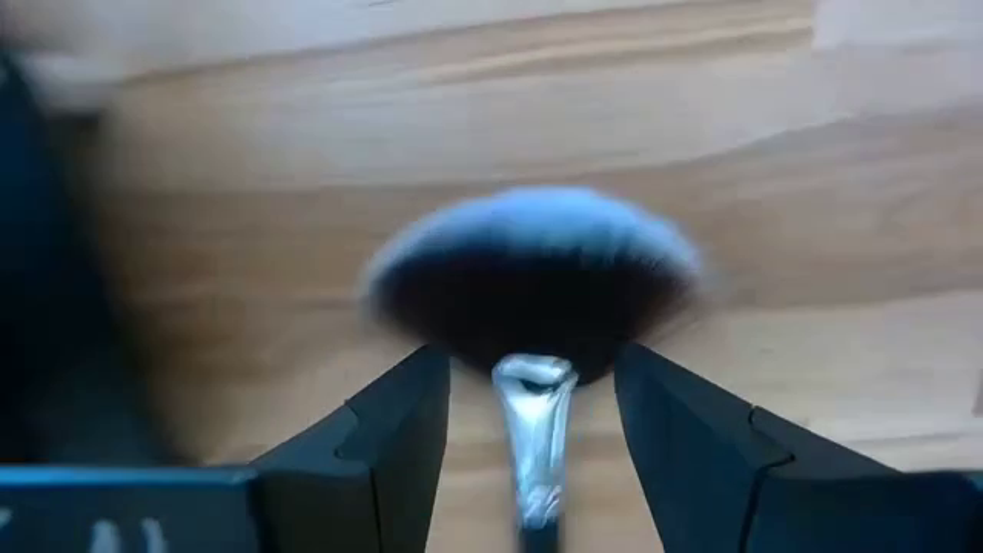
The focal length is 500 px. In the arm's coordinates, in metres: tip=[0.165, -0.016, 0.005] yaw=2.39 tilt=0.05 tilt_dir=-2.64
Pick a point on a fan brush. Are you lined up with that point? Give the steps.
Fan brush: at (532, 300)
Where the gripper would land: (537, 350)
Error right in the picture ≈ -0.002 m
Error up in the picture ≈ 0.012 m
Picture right, in the arm's axes = (cos(yaw), sin(yaw)) = (cos(2.39), sin(2.39)) = (-0.731, 0.683)
Picture up, in the arm's axes = (-sin(yaw), cos(yaw)) = (-0.683, -0.731)
Move = error right × picture right + error up × picture up = -0.002 × (-0.731, 0.683) + 0.012 × (-0.683, -0.731) = (-0.007, -0.010) m
Goal = tip + move = (0.165, -0.016) + (-0.007, -0.010) = (0.158, -0.026) m
Length of the move = √((-0.007)² + (-0.010)²) = 0.012 m
Lined up (within 0.02 m)? 0.012 < 0.02, so yes
